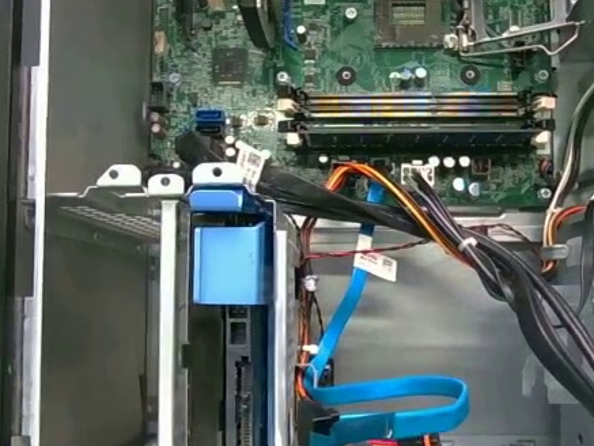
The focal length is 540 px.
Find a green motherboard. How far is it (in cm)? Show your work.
Location: (363, 16)
Opposite edges: (154, 75), (551, 75)
Apparent size = 551 − 154 = 397 px
Physical size ≈ 24.1 cm
Distance from the camera = focal length × physical size ÷ apparent size = 540 × 24.1 ÷ 397 = 32.8 cm
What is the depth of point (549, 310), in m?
0.241
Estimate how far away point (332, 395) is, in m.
0.233
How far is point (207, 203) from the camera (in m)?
0.179
